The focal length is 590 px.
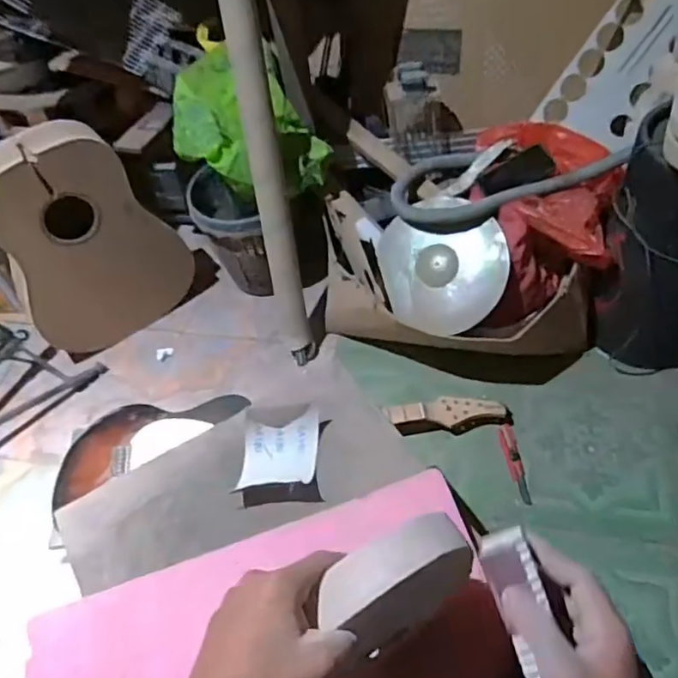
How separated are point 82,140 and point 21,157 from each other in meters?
0.124

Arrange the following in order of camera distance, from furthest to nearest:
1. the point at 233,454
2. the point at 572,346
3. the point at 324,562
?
the point at 572,346
the point at 233,454
the point at 324,562

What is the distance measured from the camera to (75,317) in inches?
56.31

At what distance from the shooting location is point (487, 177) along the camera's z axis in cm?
132.5

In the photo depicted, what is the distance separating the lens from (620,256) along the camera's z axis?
1193 millimetres

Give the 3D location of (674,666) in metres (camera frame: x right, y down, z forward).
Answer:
(0.576, 0.564, 0.937)

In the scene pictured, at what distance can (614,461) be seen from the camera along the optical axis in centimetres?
118.6

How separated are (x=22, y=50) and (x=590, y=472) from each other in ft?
5.419

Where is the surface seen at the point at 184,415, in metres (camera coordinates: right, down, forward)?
(-0.331, 0.174, 1.317)

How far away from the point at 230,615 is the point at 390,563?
113mm

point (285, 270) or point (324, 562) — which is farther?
point (285, 270)

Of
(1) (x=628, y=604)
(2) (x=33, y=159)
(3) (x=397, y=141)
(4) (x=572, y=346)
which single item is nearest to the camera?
(1) (x=628, y=604)

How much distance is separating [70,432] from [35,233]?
16.95 inches

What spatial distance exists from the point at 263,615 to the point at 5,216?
1.081 m

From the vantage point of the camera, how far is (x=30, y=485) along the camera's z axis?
1306 mm

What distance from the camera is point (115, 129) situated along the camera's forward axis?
159.0 cm

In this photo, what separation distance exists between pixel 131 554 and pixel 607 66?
134.2 centimetres

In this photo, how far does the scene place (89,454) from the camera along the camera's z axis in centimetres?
129.2

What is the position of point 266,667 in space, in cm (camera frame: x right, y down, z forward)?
(-4.3, 20.1, 35.2)

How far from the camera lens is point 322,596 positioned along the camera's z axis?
400mm

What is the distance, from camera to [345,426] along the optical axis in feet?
2.771

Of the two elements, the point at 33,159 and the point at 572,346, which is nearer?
the point at 33,159

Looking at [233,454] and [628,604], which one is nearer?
[233,454]
